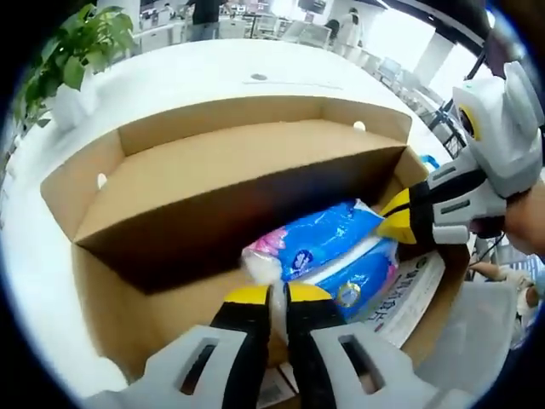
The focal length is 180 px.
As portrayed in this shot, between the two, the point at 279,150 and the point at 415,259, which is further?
the point at 415,259

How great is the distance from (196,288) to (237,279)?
37mm

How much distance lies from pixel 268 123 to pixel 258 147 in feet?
0.40

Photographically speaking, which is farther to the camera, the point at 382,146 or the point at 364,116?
the point at 364,116

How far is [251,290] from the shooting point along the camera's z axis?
0.297ft

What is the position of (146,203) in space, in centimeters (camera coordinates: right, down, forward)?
(-6.7, 0.0, 7.2)

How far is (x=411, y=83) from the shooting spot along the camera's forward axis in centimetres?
236.0

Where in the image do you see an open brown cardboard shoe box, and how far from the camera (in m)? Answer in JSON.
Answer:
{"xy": [238, 166], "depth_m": 0.100}

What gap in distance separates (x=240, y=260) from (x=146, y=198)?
0.10 m

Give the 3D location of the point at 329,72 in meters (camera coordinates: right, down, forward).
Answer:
(0.172, -0.443, 0.477)

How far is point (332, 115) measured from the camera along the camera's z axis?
0.24 meters

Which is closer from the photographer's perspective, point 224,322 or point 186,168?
point 224,322

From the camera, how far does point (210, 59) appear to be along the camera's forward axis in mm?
376

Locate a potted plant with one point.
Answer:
(72, 60)

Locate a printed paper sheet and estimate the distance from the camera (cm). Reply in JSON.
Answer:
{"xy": [400, 298], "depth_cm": 10.6}

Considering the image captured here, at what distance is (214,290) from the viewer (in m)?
0.13

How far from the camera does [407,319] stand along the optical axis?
0.09 meters

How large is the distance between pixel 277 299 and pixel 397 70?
15.732 ft

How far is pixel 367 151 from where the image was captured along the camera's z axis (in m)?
0.12

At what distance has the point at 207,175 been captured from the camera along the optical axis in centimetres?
9.3
